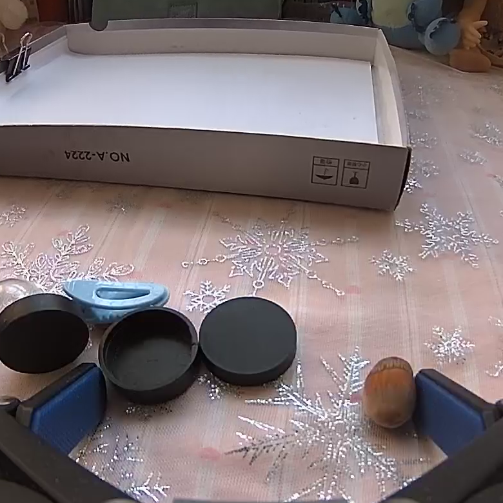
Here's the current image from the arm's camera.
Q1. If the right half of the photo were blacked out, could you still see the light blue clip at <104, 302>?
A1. yes

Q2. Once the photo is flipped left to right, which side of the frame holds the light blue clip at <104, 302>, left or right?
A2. right

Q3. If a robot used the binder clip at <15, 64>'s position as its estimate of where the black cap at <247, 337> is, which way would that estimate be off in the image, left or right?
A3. left

